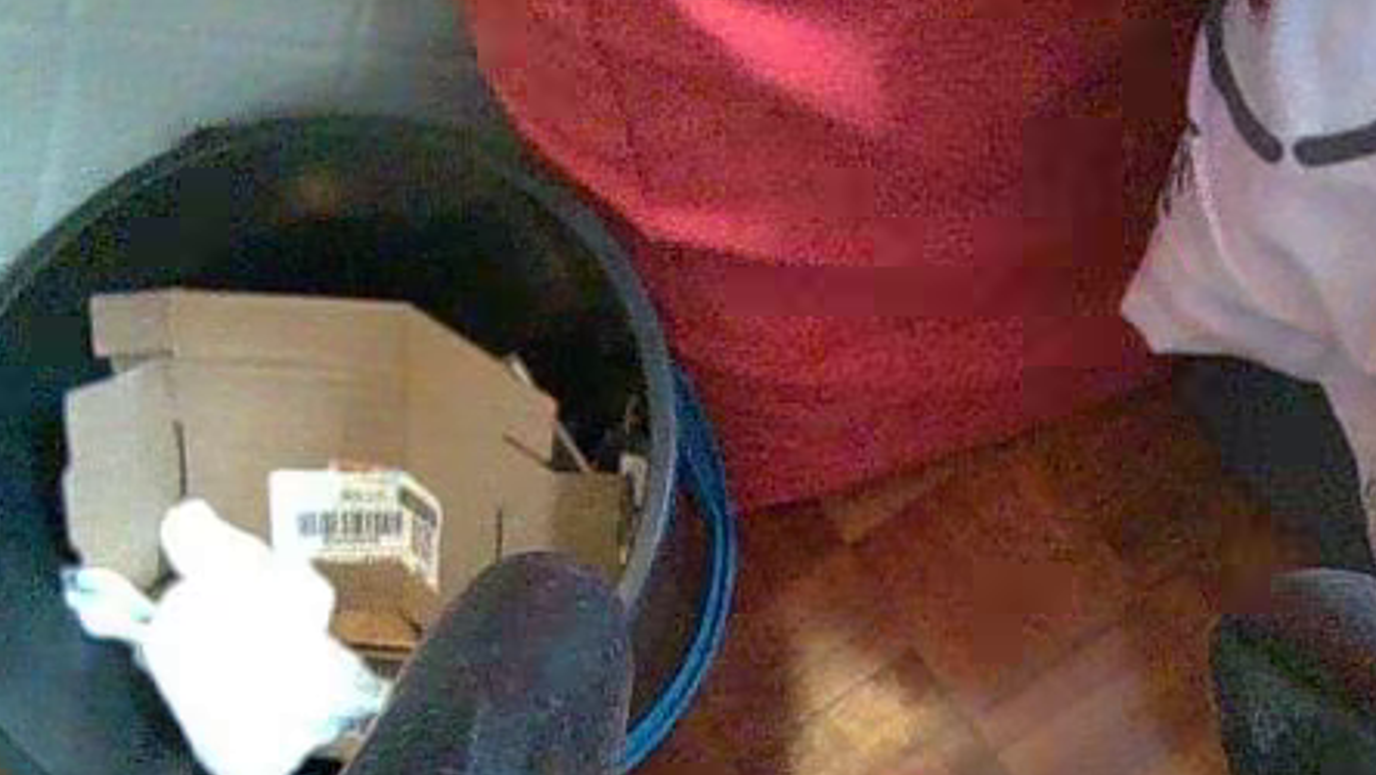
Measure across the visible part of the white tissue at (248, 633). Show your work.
Physical size ≈ 8.1 cm
Edge pixels: (169, 702), (317, 574)
Size in pixels = √((317 - 169)² + (702 - 574)²) = 196 px
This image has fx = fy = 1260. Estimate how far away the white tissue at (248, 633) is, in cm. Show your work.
Depth = focal length · physical size / size in pixels = 1260 · 8.1 / 196 = 52.1 cm
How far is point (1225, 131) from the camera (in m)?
0.457
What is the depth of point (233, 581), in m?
0.564
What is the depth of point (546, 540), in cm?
54.4
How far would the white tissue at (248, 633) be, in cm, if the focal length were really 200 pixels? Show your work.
Depth = focal length · physical size / size in pixels = 200 · 8.1 / 196 = 8.3 cm
